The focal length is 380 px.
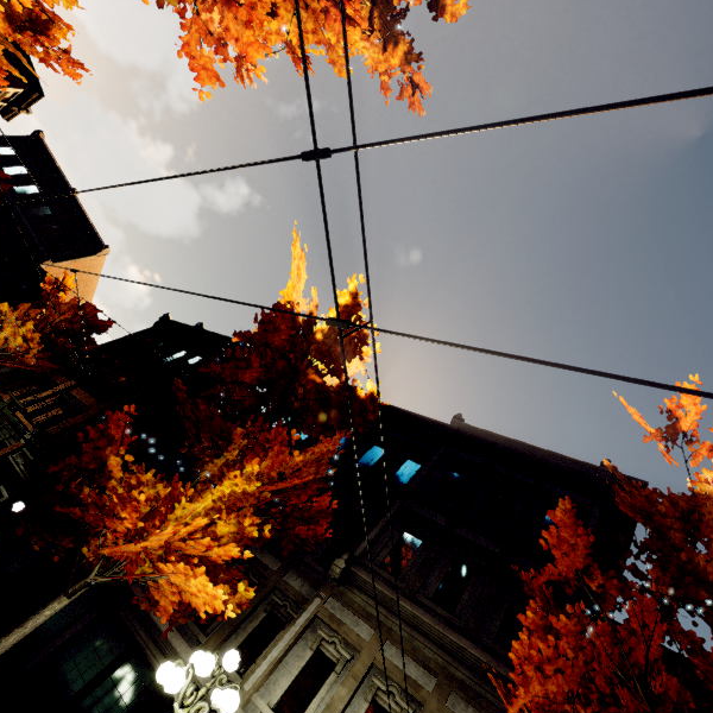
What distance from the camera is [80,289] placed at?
34701 millimetres

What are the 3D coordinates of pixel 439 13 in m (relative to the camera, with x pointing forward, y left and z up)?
(9.51, -2.11, 8.79)

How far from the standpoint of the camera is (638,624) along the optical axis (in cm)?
486

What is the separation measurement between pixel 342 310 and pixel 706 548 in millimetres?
7153

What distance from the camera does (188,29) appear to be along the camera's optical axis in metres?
6.48

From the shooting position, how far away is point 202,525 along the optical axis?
6.97 metres

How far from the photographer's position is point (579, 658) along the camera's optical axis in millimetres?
4161

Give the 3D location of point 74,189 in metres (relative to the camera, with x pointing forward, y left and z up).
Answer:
(30.01, 22.23, 13.19)

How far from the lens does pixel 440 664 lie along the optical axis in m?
8.24

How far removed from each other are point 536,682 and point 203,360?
22.4 m

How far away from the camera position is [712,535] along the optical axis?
4.83 metres

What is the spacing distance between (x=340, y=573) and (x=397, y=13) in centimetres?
1546

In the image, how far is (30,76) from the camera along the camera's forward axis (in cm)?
2766

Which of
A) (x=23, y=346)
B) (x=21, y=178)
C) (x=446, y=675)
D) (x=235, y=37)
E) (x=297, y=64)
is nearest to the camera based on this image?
(x=235, y=37)

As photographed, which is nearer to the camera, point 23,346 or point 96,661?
point 96,661

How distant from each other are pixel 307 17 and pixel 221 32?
7.82 ft

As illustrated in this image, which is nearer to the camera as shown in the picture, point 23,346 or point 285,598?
point 285,598

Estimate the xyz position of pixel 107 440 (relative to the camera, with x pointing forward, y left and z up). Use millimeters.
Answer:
(8657, 5579, -1865)

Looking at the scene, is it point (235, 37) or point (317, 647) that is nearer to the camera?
point (235, 37)

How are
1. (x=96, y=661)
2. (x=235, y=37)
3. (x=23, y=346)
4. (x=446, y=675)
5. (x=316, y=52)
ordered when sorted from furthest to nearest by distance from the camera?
(x=23, y=346) → (x=96, y=661) → (x=316, y=52) → (x=446, y=675) → (x=235, y=37)

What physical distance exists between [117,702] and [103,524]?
556cm

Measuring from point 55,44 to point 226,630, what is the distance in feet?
60.9

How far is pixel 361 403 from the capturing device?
8518 mm
